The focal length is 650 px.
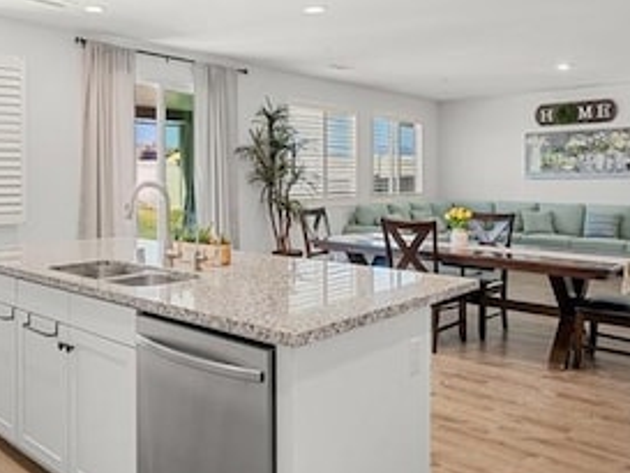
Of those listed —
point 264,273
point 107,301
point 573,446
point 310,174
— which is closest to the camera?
point 107,301

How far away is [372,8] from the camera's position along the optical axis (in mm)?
4954

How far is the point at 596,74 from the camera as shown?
28.7 ft

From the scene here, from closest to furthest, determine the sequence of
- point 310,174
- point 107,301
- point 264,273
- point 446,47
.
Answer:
point 107,301
point 264,273
point 446,47
point 310,174

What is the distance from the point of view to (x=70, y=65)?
5.26 meters

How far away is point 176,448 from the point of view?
6.83ft

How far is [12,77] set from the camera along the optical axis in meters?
4.79

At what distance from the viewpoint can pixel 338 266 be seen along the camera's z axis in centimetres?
287

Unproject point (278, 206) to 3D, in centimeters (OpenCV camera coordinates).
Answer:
(-47, -36, 747)

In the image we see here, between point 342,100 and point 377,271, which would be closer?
point 377,271

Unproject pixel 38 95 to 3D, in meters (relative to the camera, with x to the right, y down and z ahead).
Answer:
(-2.31, -1.17, 5.04)

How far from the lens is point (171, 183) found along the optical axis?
21.7 ft

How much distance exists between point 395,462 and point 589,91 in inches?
350

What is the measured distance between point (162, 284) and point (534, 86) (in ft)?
27.5

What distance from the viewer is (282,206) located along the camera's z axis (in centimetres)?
745

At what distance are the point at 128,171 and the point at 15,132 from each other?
1.14m

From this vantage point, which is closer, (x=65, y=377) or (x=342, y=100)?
(x=65, y=377)

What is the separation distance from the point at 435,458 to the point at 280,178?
180 inches

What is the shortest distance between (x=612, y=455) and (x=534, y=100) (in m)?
7.90

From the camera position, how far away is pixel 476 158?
11.0 m

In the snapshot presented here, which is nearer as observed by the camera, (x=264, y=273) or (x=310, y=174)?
(x=264, y=273)

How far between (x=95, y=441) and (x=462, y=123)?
9.60 m

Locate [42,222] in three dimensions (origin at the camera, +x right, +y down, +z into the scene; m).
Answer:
(-2.30, -0.12, 5.18)
